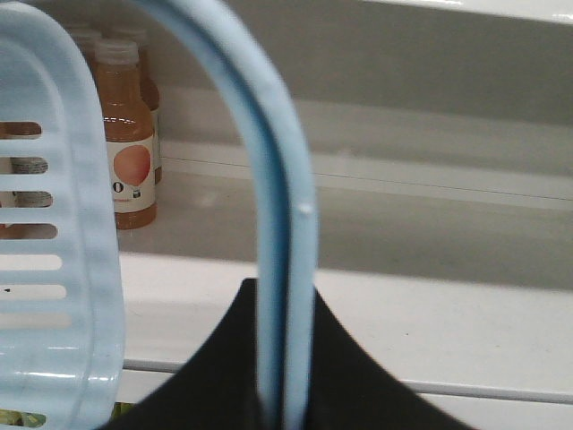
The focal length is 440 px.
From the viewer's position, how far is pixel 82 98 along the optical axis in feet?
0.60

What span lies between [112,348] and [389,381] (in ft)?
0.66

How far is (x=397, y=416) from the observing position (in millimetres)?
58

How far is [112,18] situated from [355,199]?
37.8cm

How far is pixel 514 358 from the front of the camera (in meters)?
0.39

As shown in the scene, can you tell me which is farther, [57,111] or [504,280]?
[504,280]

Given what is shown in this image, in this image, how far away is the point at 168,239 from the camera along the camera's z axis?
491 mm

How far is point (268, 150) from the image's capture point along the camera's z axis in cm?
7.7

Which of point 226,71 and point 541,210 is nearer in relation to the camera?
point 226,71

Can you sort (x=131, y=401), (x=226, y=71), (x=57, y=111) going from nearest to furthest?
(x=226, y=71)
(x=57, y=111)
(x=131, y=401)

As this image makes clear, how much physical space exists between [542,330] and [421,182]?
0.27m

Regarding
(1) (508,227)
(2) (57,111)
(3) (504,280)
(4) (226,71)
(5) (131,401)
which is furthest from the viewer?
(1) (508,227)

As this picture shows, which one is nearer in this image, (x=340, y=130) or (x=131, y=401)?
(x=131, y=401)

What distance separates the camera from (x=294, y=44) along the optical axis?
56.1 centimetres

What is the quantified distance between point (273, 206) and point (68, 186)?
0.16 meters

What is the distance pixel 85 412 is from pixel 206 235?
0.29 meters

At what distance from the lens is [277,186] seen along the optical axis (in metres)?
0.08

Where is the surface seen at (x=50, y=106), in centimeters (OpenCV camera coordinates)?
(-9.3, -3.7, 18.2)

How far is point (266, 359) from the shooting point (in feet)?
0.25

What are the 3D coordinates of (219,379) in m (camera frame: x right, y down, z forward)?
(-0.009, 0.029, 0.070)

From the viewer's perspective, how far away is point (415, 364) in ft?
1.23

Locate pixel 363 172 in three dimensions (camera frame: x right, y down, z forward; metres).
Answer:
(0.125, -0.035, 0.644)

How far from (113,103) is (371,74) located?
32.3 centimetres
